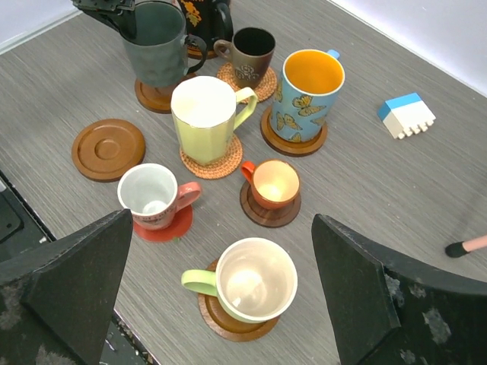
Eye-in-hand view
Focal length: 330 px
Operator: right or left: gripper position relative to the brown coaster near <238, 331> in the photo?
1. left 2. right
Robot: 1. left
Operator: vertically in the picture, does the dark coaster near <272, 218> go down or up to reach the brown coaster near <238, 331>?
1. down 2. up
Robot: 1. down
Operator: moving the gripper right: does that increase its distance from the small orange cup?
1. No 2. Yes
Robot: 1. No
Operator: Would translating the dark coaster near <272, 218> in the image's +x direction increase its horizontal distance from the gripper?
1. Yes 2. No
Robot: 1. Yes
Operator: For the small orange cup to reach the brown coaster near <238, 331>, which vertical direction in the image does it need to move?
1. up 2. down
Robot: 2. down
